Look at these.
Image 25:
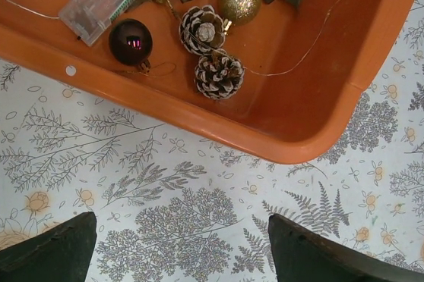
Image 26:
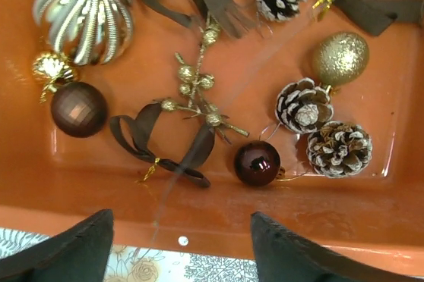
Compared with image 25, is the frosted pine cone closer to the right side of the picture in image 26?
yes

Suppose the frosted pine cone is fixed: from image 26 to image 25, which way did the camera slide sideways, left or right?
right

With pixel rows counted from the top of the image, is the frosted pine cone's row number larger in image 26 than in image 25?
yes

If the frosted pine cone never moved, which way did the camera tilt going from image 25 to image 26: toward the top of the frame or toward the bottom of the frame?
toward the top of the frame

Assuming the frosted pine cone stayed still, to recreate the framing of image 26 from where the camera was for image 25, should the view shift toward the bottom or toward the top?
toward the top

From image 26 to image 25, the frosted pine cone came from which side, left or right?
right

